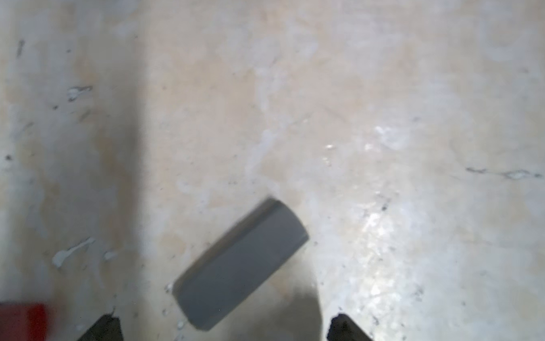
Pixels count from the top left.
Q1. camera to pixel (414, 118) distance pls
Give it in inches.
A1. Close to 4.6 in.

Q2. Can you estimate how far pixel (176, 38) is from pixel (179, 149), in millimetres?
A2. About 45 mm, straight-line.

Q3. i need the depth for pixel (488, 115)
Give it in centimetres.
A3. 12.0 cm, roughly.

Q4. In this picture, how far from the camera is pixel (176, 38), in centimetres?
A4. Looks like 11.2 cm.

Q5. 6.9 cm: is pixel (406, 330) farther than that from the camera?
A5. Yes.

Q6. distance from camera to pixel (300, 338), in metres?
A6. Roughly 0.106 m from the viewpoint.

